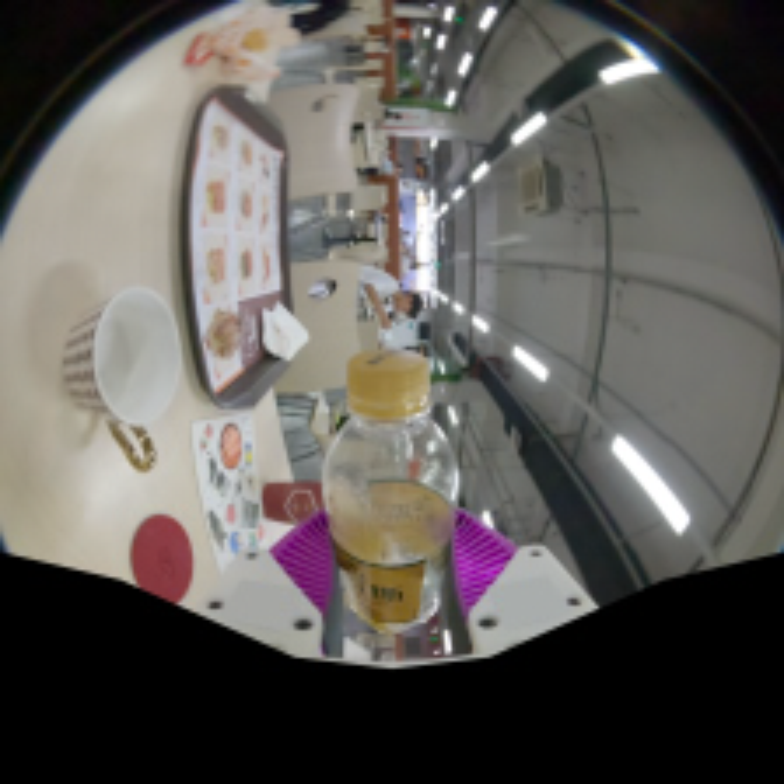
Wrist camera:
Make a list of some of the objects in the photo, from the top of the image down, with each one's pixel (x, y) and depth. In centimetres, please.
crumpled white napkin: [281, 334]; 45.1 cm
dark red card: [281, 502]; 40.6 cm

